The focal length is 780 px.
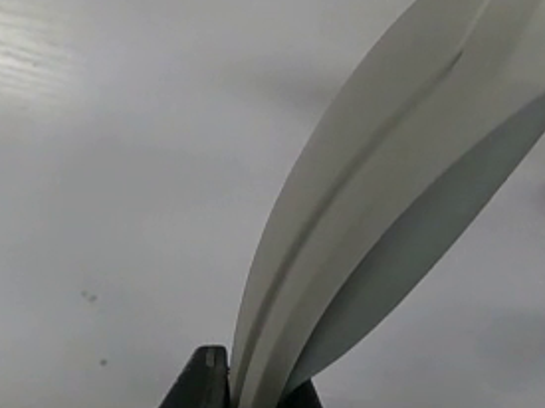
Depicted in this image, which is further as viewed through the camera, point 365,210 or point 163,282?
point 163,282

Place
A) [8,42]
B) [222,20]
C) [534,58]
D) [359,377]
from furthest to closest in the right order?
[359,377], [222,20], [8,42], [534,58]

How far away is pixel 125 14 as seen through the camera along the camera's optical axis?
425 millimetres

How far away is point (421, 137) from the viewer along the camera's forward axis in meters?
0.093

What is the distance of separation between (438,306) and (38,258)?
0.255 metres

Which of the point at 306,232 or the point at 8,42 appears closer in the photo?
the point at 306,232

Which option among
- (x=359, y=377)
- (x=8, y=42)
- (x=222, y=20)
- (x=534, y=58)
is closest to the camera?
(x=534, y=58)

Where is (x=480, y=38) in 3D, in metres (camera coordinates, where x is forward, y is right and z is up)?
(0.092, 0.024, 0.019)

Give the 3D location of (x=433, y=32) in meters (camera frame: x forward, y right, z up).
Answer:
(0.098, 0.020, 0.021)

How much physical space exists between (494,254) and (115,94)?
0.876 feet

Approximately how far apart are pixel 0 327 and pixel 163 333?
0.090 meters

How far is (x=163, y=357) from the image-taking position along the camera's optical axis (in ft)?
1.486

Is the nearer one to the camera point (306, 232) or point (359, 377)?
point (306, 232)

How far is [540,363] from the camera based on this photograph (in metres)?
0.544

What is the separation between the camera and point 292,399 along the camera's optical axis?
0.113m

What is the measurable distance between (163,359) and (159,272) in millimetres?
52

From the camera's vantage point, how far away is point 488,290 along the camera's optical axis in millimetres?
521

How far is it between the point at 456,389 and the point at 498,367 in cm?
3.5

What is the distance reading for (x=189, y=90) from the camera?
440 mm

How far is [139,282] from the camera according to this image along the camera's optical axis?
17.46 inches

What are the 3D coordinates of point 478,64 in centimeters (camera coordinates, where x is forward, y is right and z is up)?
(9.1, 2.4, 1.6)

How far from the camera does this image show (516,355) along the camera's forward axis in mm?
535

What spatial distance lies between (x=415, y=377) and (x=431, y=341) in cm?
2.6
